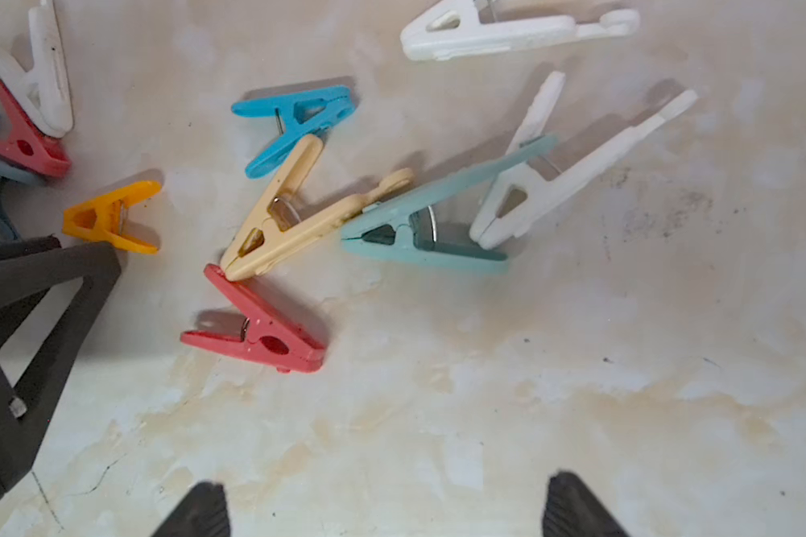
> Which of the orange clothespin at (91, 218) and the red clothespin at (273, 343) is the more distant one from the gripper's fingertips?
orange clothespin
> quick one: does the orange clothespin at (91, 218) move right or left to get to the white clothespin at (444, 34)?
right
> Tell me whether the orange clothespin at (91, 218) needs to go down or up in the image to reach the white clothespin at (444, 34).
up
